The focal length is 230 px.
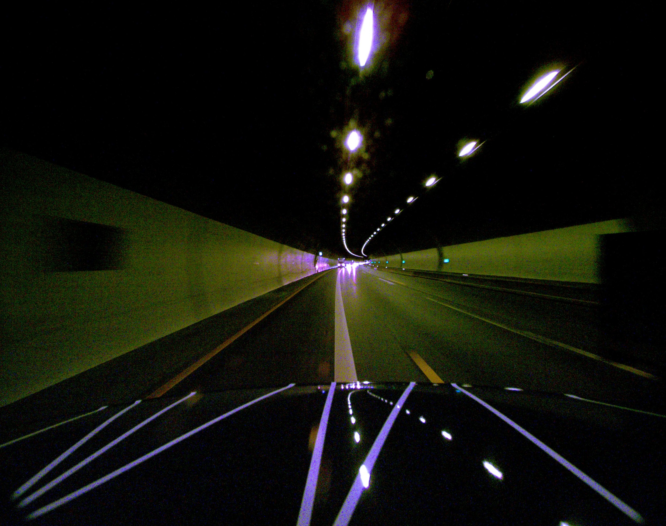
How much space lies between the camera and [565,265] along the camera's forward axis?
3.05 metres

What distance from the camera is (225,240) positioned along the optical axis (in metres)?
8.38

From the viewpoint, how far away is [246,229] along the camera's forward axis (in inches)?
387

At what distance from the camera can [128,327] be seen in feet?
14.6

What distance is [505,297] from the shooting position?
4.17m

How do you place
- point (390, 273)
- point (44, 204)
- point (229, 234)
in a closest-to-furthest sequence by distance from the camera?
point (44, 204) → point (229, 234) → point (390, 273)

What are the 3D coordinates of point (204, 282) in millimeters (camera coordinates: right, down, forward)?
(-3995, 529, 7177)

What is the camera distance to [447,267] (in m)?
27.1

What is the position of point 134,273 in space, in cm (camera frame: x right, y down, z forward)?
(-403, 15, 471)

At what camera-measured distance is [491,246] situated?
19284 millimetres

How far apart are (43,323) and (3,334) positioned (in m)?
0.38

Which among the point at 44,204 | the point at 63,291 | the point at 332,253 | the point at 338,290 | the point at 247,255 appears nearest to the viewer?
the point at 44,204

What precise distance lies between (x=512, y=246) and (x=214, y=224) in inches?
759

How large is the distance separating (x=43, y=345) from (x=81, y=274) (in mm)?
1111

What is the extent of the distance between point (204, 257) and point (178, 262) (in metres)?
1.19

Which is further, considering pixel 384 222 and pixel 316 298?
pixel 384 222

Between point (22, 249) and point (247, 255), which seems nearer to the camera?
point (22, 249)

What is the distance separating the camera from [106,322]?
407 cm

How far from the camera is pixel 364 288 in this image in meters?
14.3

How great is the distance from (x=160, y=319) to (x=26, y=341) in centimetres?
224

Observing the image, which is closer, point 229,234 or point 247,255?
point 229,234

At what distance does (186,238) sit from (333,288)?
10.0 m

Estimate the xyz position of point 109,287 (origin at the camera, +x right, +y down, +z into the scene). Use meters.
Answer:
(-4.03, 0.39, 4.19)
